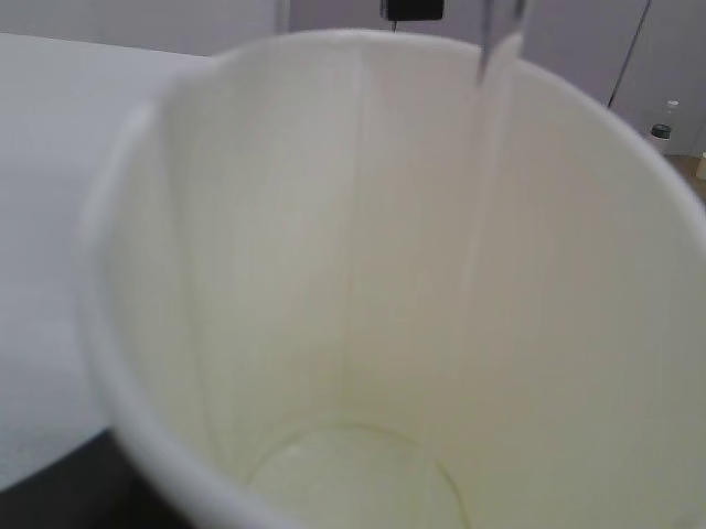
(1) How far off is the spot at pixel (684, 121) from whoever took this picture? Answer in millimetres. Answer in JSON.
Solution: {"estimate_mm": 1210}
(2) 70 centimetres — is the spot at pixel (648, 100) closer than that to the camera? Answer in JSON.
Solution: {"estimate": false}
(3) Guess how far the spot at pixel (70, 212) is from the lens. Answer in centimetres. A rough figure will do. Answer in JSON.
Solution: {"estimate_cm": 29}
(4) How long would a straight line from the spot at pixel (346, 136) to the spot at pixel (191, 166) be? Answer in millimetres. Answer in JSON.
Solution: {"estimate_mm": 33}
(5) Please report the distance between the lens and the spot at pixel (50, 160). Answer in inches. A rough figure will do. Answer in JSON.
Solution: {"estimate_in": 13}
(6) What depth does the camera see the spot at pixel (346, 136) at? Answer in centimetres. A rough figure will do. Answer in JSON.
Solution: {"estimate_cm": 11}
